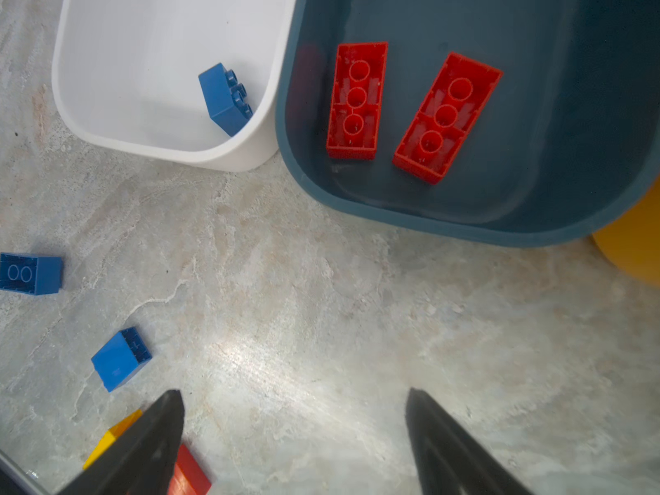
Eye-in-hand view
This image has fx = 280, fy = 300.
the spot at (230, 109) → the spot at (44, 472) length (cm): 35.5
the spot at (385, 318) distance from lens (cm): 19.9
the spot at (230, 109) camera depth (cm): 18.2
est. distance the spot at (221, 217) to the spot at (130, 203) (cm): 9.0
range to the spot at (149, 175) (cm): 22.5
farther-by the spot at (44, 472) vs the spot at (81, 47) (cm): 5.5
sensor-to-spot at (130, 203) distance (cm): 22.7
